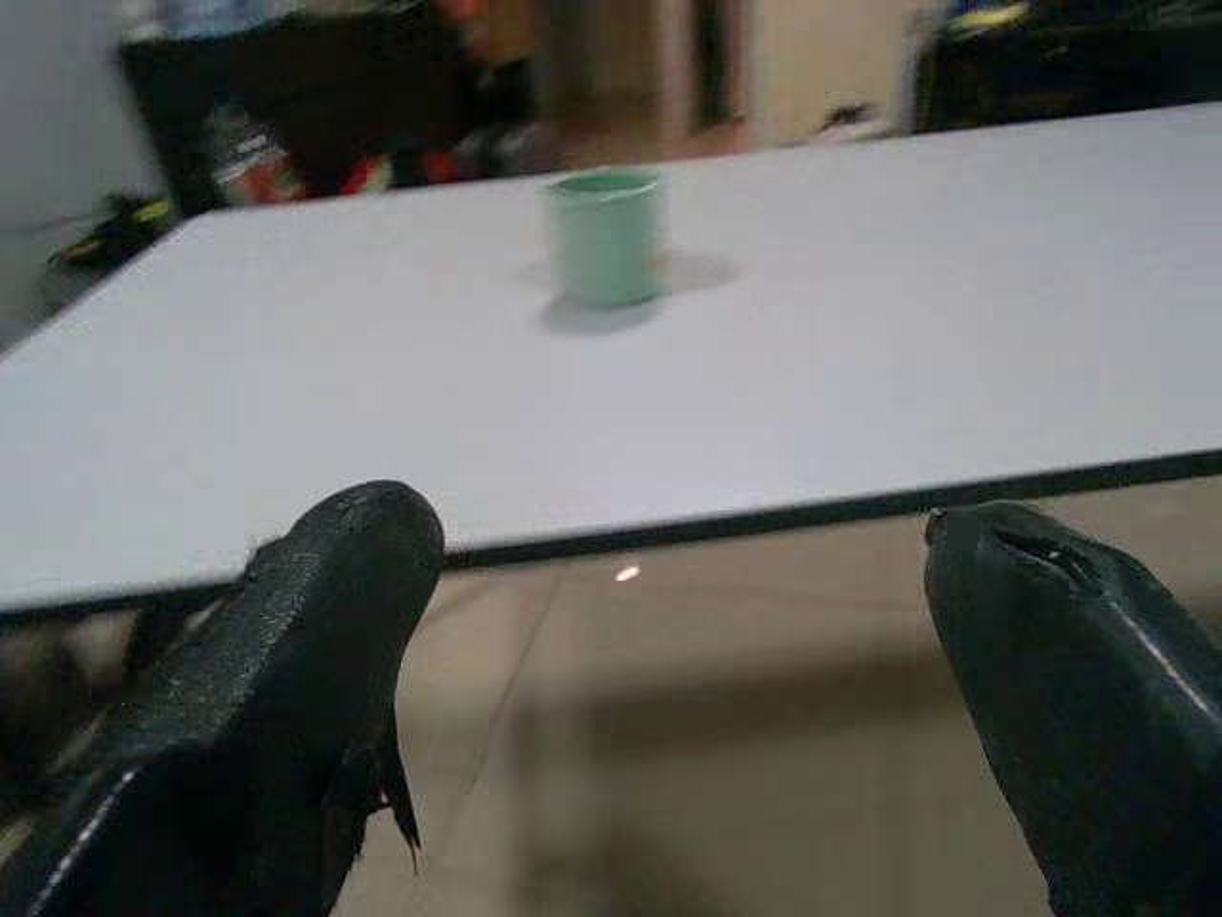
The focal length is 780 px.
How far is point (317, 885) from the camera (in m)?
0.065
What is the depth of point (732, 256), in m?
0.550
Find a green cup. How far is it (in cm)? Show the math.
Pixel: (608, 209)
Edge pixels: (554, 236), (661, 236)
Size in the image = 661 − 554 = 107 px
Actual size ≈ 6.7 cm
Distance = focal length × actual size / size in the image = 780 × 6.7 / 107 = 48.8 cm
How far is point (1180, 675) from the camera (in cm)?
6.4
